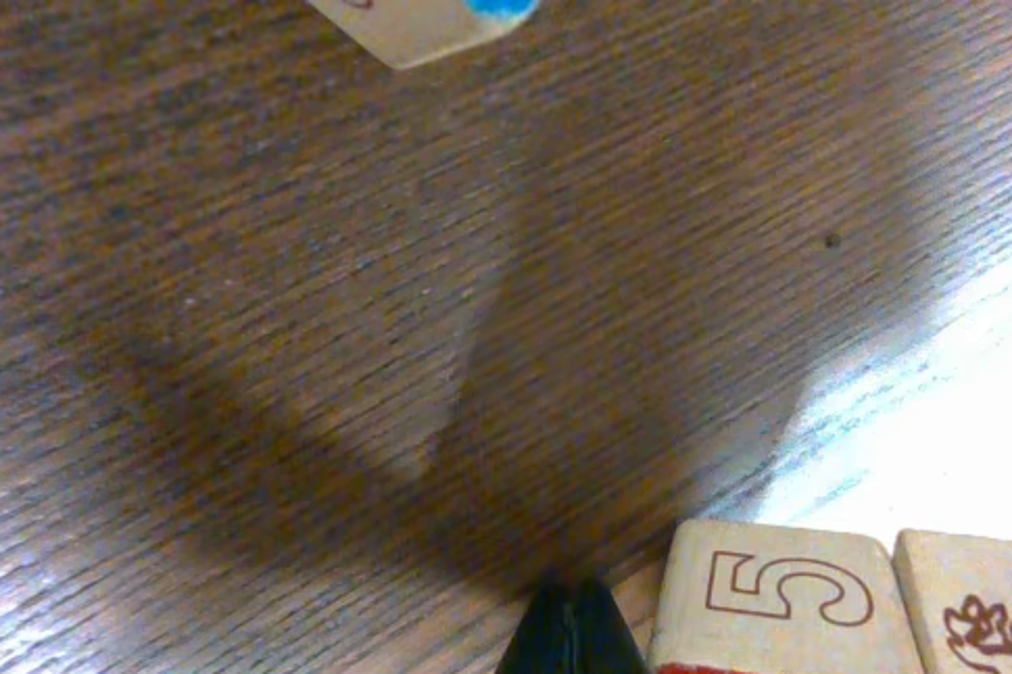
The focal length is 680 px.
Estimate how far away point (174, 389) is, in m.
0.067
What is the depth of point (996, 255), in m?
0.116
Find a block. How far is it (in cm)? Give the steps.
Location: (787, 668)
Edge pixels: (654, 635), (910, 635)
Span in pixels = 910 - 654 = 256 px
Actual span ≈ 3.1 cm
Depth = focal length × actual span / span in pixels = 680 × 3.1 / 256 = 8.2 cm
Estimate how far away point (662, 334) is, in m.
0.091
